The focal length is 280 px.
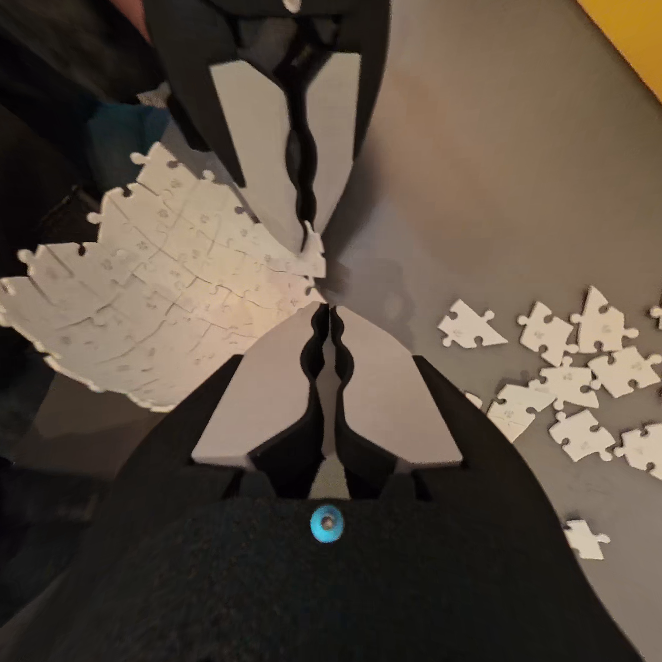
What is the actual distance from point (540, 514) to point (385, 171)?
191mm

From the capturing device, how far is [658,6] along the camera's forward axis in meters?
0.13

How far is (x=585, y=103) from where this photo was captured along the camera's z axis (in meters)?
0.16

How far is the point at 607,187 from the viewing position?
0.539ft

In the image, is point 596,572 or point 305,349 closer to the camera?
point 305,349

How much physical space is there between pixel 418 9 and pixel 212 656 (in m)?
0.28

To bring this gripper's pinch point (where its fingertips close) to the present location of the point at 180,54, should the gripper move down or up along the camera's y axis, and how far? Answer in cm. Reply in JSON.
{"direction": "up", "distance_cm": 7.9}

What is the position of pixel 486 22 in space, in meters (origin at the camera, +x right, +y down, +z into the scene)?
(0.092, -0.183, 0.165)

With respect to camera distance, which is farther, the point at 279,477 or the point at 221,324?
the point at 221,324

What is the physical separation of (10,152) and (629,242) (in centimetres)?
45.4

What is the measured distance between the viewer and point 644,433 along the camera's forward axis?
0.578ft

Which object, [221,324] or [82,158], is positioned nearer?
[221,324]

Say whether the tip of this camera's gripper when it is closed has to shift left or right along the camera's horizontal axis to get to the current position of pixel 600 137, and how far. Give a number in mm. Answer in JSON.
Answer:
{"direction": "right", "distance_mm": 158}

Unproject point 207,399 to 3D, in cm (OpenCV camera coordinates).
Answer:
(-3.4, 1.9, 7.7)

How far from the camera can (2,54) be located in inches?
8.44

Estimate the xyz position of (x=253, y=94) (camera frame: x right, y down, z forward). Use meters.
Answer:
(-0.029, -0.090, 0.106)

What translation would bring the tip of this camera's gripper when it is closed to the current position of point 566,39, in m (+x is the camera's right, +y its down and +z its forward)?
(0.136, -0.157, 0.016)

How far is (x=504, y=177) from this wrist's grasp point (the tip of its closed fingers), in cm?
14.1

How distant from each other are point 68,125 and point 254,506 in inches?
15.76

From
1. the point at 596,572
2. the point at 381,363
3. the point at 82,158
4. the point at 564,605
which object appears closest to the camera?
the point at 564,605

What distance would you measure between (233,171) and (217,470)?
11.6 cm

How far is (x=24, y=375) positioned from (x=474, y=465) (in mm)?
447

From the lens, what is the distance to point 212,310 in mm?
199

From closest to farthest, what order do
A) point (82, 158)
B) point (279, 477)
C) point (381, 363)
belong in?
point (279, 477), point (381, 363), point (82, 158)

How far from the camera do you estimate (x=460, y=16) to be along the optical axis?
16.7 cm

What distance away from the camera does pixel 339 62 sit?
113mm

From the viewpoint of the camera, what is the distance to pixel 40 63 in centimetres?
22.9
